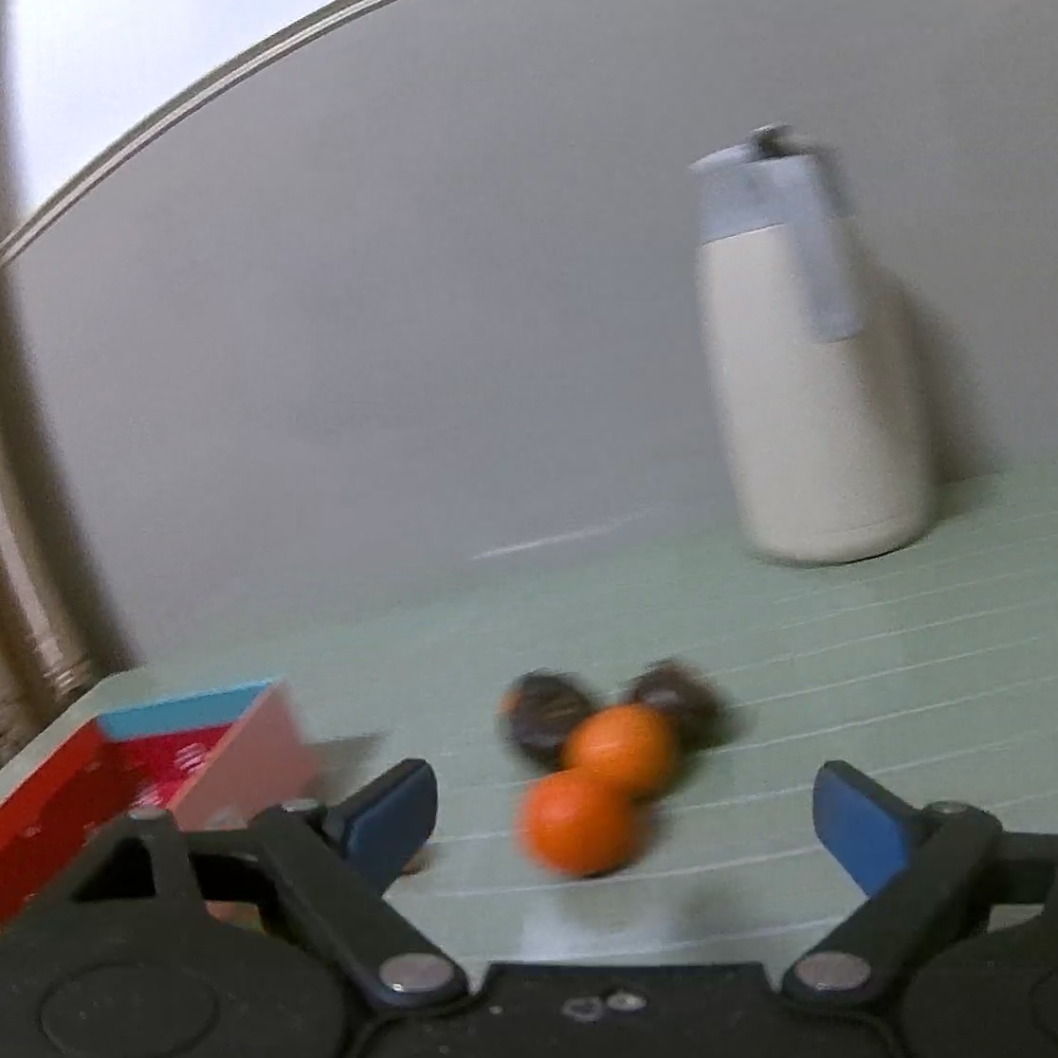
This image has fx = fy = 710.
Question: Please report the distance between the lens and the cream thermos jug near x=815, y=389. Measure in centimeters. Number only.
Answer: 37.9

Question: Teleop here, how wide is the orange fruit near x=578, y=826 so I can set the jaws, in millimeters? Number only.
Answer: 43

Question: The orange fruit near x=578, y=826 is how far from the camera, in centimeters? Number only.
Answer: 22.8

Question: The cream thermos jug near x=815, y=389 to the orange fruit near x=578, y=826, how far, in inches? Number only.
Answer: 10.9

